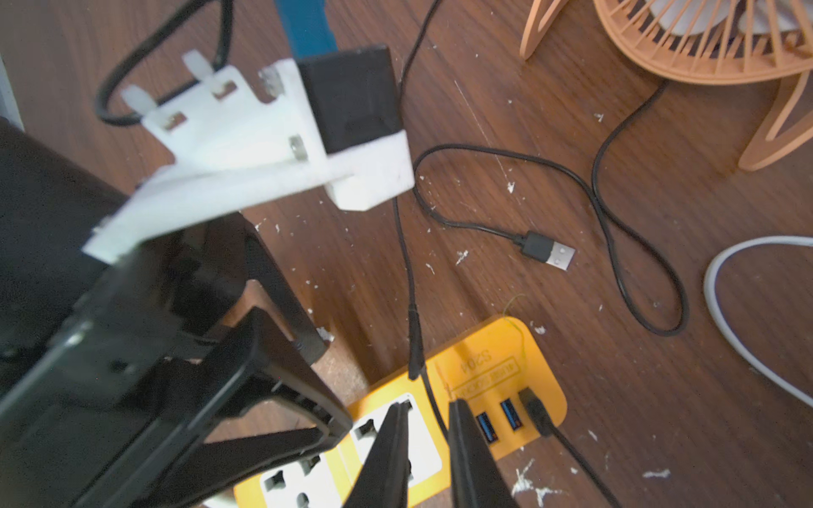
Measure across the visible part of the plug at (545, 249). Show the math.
Real span ≈ 3.1 cm
Opposite edges: (517, 238), (571, 260)
Apparent span = sqrt((571 - 517)^2 + (260 - 238)^2) = 58 px
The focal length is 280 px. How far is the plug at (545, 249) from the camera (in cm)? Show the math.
Depth = focal length * real span / apparent span = 280 * 3.1 / 58 = 15.0 cm
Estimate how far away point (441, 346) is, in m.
0.148
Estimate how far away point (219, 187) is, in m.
0.073
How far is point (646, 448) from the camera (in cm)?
14.3
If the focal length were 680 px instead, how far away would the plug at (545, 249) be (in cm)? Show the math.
Depth = focal length * real span / apparent span = 680 * 3.1 / 58 = 36.3 cm
